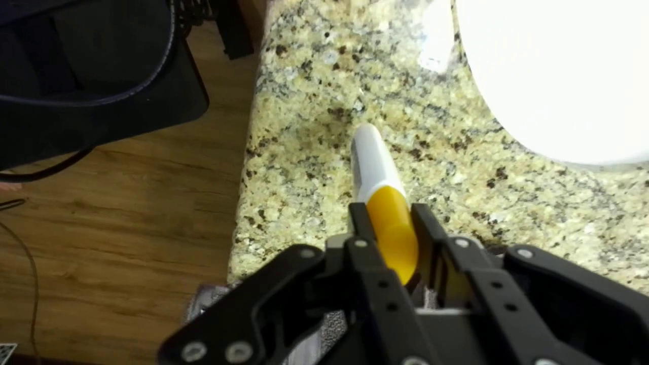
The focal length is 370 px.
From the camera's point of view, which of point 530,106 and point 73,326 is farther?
point 73,326

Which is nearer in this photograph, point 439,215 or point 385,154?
point 385,154

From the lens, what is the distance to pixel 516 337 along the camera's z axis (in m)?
0.08

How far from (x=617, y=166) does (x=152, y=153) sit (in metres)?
1.30

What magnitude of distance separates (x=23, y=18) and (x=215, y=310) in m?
0.42

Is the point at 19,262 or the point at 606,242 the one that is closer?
the point at 606,242

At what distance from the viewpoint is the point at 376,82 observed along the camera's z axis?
0.915 ft

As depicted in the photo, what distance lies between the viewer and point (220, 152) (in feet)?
4.28

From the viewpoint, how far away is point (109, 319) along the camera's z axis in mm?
1688

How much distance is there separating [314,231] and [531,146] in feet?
0.64

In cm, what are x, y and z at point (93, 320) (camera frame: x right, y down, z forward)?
(-104.4, 61.6, 168.6)

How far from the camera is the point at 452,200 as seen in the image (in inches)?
12.82

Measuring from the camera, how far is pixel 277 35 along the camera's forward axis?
0.26 metres

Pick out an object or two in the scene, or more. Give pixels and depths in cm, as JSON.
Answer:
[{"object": "white bottle", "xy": [375, 163], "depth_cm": 20.5}, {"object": "tabletop", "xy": [299, 197], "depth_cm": 32.2}]

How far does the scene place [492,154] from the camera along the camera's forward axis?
1.003 feet

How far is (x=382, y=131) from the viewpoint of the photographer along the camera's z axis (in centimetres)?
29.6

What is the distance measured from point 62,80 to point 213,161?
0.93 meters

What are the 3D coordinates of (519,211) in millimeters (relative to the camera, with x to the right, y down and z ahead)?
(174, 24, 330)
